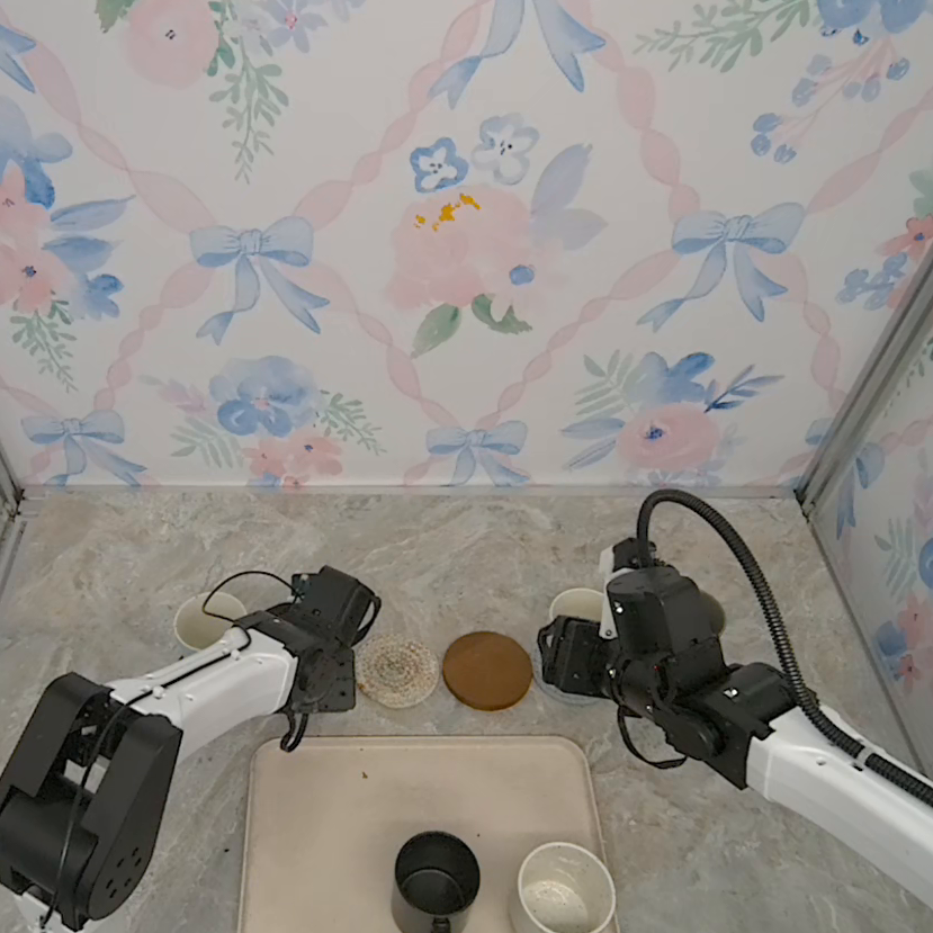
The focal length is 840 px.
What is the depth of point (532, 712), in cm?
100.4
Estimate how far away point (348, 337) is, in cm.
106.7
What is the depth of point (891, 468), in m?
1.10
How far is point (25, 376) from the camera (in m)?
1.10
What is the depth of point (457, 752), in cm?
97.0
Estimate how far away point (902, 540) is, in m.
1.07
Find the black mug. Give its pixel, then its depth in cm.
(436, 881), 85.9 cm
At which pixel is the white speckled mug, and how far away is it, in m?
(565, 893), 0.851 m
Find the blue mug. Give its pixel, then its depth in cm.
(216, 611), 71.3 cm
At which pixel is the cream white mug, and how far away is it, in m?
(571, 603), 1.107 m
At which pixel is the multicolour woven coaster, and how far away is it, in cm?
(398, 673), 102.6 cm
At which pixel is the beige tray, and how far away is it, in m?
(326, 817), 0.931 m
